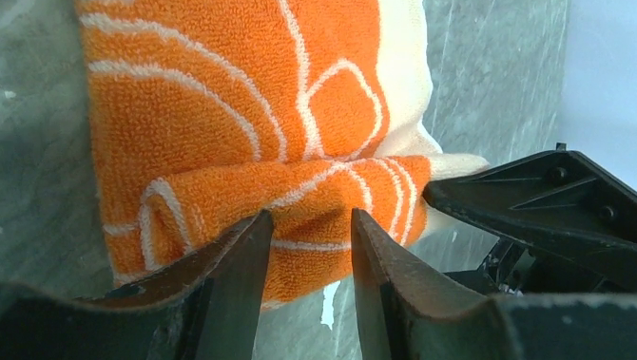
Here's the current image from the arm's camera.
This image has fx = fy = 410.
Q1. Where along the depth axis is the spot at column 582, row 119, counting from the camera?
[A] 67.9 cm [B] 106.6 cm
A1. [A]

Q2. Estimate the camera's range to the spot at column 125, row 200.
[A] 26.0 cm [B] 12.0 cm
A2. [B]

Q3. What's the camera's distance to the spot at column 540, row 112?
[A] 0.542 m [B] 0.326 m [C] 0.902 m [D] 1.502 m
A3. [A]

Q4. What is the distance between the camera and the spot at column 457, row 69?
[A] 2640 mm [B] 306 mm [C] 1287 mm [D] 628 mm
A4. [B]

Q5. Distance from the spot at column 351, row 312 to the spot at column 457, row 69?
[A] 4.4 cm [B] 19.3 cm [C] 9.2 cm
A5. [B]

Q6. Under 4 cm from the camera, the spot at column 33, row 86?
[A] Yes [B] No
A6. [B]

